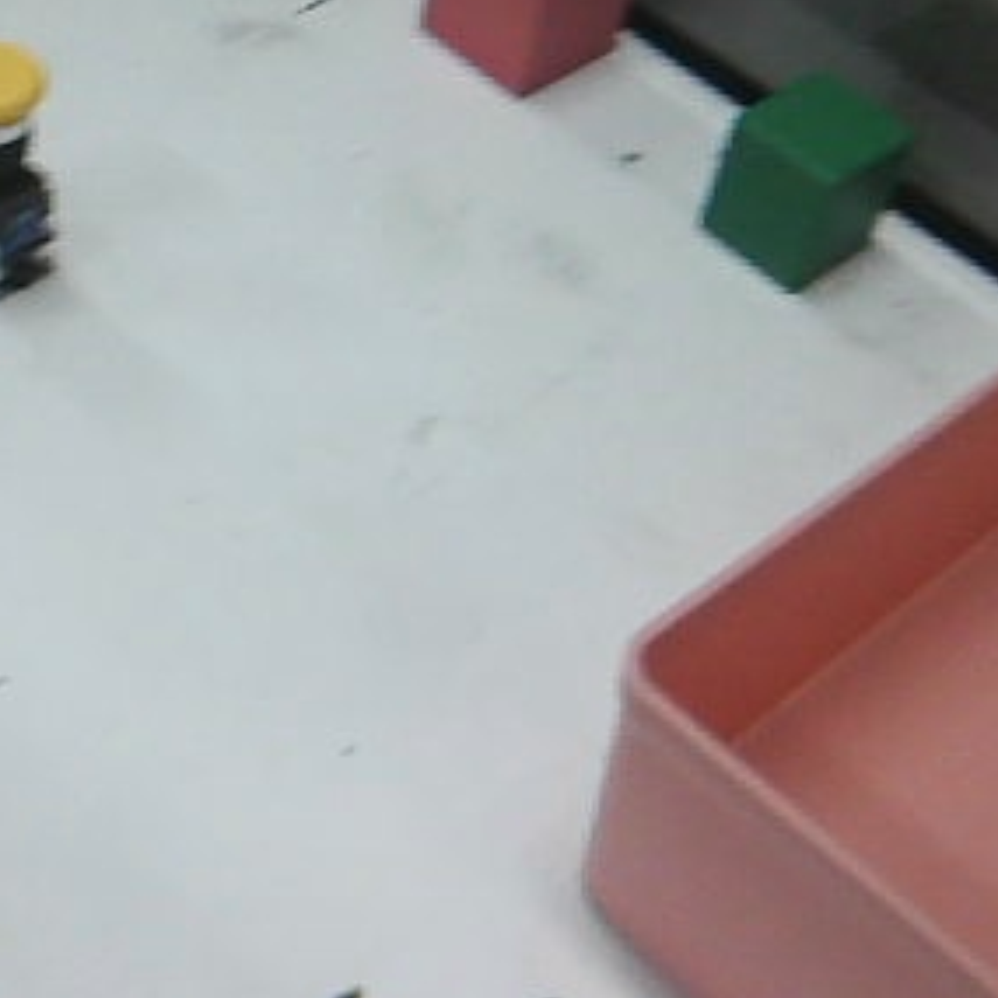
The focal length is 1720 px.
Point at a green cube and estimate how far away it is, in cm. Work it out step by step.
Location: (814, 152)
Opposite edges: (729, 136), (875, 219)
Size in pixels = sqrt((875 - 729)**2 + (219 - 136)**2) = 168 px
Actual size ~ 6.2 cm
Distance from the camera = focal length * actual size / size in pixels = 1720 * 6.2 / 168 = 63.5 cm
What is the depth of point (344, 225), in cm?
64.2
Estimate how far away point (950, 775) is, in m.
0.509
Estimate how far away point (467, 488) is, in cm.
57.1
